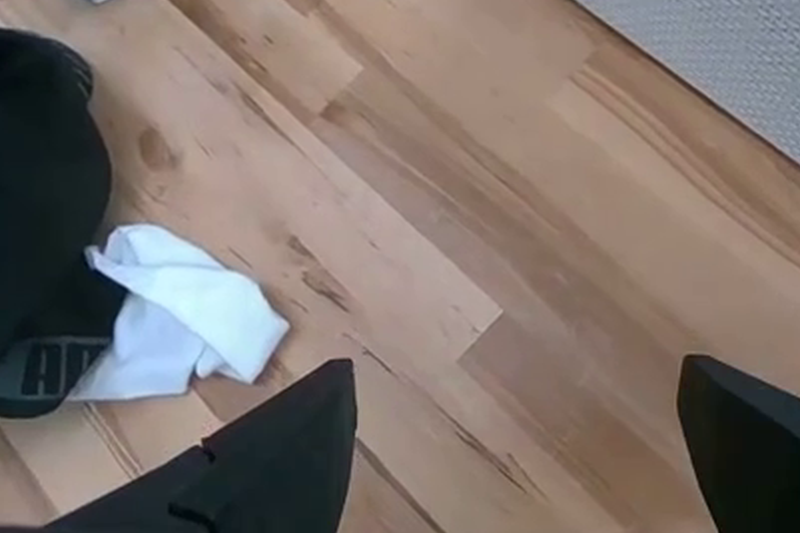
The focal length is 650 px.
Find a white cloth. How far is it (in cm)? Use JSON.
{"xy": [200, 328], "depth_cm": 30.1}
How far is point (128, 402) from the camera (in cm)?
32.2
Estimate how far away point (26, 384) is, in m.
0.297
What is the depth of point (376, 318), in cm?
31.0
